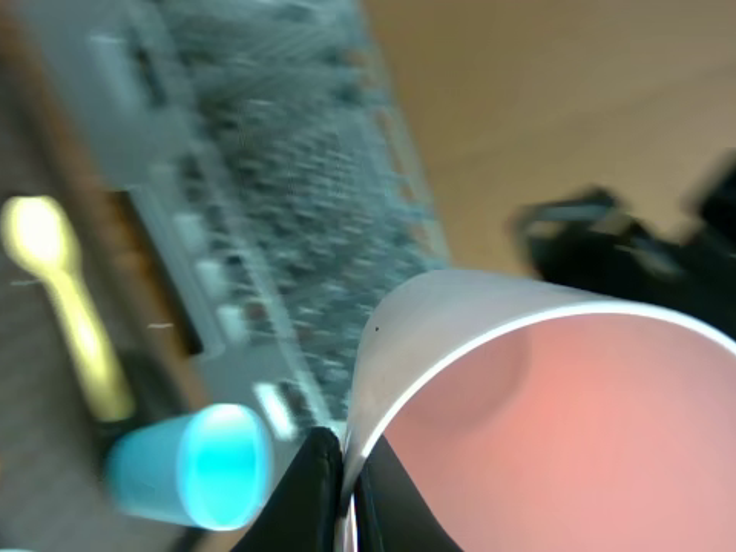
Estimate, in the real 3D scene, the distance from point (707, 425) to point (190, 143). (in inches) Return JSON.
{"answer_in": 13.3}
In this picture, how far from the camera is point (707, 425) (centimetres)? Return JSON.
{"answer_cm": 10.1}
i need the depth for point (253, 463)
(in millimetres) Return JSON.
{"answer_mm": 346}
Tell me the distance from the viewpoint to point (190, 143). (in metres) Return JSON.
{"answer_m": 0.349}
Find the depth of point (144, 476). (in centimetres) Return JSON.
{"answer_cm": 30.5}
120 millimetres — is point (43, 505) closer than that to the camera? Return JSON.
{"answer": false}
